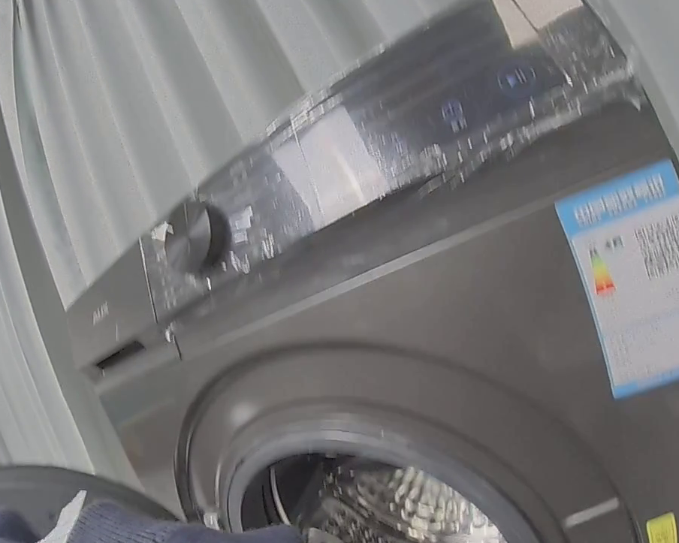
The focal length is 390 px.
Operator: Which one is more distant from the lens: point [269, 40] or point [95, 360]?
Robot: point [269, 40]
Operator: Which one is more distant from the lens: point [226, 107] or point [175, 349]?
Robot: point [226, 107]
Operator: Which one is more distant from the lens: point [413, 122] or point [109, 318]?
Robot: point [109, 318]
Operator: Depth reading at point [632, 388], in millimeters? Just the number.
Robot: 186
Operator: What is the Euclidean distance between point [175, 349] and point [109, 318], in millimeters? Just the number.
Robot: 105
